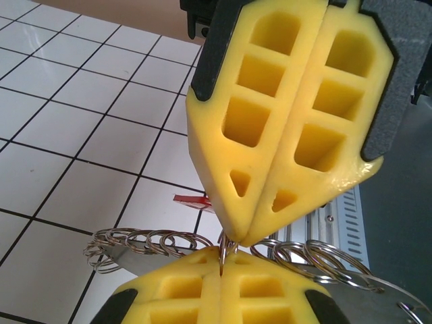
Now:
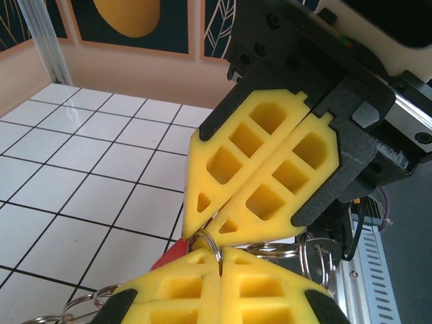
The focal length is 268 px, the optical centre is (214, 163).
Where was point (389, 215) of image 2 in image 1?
hidden
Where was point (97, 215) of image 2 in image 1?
[58, 145]
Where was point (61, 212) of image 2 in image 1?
[14, 139]
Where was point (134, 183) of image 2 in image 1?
[102, 115]
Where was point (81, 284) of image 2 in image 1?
[37, 216]
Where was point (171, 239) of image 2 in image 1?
[141, 175]
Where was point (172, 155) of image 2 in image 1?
[147, 88]
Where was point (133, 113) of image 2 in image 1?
[104, 39]
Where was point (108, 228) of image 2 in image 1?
[70, 160]
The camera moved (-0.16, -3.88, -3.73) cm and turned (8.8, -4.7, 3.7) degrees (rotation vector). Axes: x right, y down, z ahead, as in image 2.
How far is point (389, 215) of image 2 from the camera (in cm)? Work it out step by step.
Same point in image 1: hidden, so can't triangulate
Depth by eye ≈ 48.0 cm
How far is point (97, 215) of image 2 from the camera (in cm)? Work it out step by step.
Same point in image 1: (58, 145)
Lens distortion: small
With the camera's turn undone = (58, 145) rotated by (-8.8, 4.7, -3.7) degrees = (86, 195)
Parallax in y = 195 − 215 = -20 px
Pixels from centre = 195 − 163 = 32 px
Depth = (focal length × move down − pixels from centre × move ahead) ÷ parallax = (268 × (-3.88) − 32 × (-3.73)) ÷ (-20) = (-1039.84 − (-119.36)) ÷ (-20) = -920.48 ÷ (-20) = 46.0 cm
